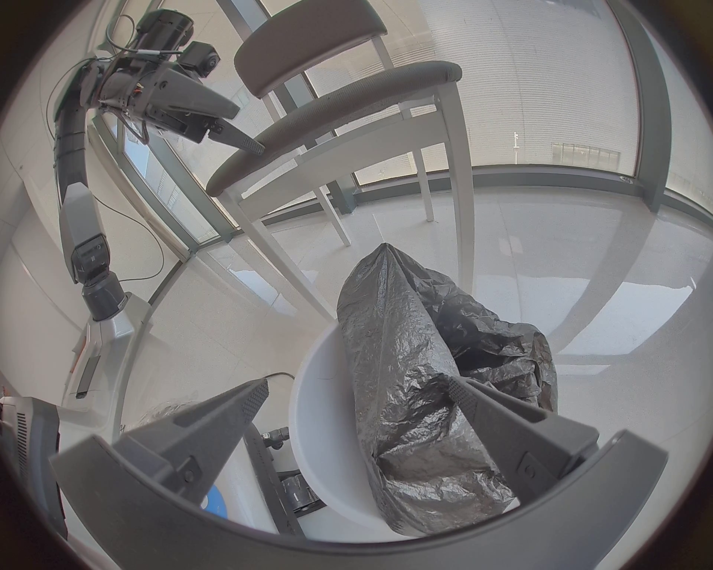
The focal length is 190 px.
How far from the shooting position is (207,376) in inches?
24.27

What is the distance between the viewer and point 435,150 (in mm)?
690

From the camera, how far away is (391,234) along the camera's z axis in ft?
2.276

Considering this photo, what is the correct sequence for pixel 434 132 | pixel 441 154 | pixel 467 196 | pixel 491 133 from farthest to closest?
pixel 441 154 → pixel 491 133 → pixel 467 196 → pixel 434 132

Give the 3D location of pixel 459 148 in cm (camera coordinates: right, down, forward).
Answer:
(13.0, -16.9, 19.1)

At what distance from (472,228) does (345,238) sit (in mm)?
518

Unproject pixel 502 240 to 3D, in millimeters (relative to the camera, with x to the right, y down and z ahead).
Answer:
(435, -131, 474)

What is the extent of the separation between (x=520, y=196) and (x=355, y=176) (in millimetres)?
768

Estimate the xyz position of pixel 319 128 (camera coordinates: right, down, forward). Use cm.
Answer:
(-3.9, -16.9, 17.2)

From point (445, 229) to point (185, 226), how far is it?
123.36 inches

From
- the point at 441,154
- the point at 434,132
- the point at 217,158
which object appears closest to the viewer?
the point at 434,132

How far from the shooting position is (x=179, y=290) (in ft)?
5.171

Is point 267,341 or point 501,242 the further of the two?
point 267,341

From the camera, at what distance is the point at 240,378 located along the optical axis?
545 mm

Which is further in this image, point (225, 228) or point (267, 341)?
point (225, 228)

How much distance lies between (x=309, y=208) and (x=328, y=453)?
117.9 centimetres

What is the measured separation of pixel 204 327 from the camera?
2.837 ft

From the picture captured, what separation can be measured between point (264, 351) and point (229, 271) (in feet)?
2.868

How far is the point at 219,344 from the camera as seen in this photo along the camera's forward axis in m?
0.710

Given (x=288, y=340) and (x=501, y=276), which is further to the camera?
(x=288, y=340)

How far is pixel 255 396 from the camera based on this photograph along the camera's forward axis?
0.080 m

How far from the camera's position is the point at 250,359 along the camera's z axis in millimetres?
582

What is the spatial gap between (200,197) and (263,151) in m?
1.860
